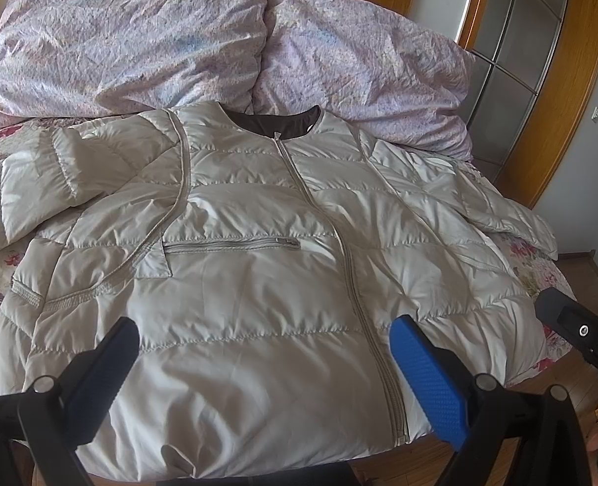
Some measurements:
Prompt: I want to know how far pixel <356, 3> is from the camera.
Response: 506 millimetres

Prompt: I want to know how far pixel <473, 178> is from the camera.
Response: 656 millimetres

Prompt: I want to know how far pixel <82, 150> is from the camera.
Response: 295 millimetres

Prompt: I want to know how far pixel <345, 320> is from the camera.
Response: 231 millimetres

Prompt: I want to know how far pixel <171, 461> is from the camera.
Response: 119 millimetres

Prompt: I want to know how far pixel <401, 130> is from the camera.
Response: 618 millimetres

